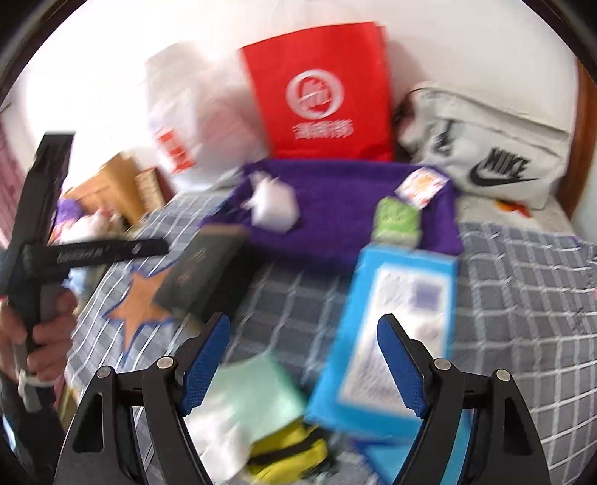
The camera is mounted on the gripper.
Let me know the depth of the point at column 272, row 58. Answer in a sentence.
I'd say 29.1 centimeters.
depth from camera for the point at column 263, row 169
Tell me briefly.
42.7 centimeters.
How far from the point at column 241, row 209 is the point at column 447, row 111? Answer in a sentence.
I get 37.1 centimeters.
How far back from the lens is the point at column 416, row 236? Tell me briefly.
Roughly 24.2 centimeters.
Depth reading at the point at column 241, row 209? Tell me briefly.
Roughly 37.2 centimeters.
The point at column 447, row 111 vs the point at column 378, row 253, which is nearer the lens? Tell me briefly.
Closer: the point at column 378, row 253
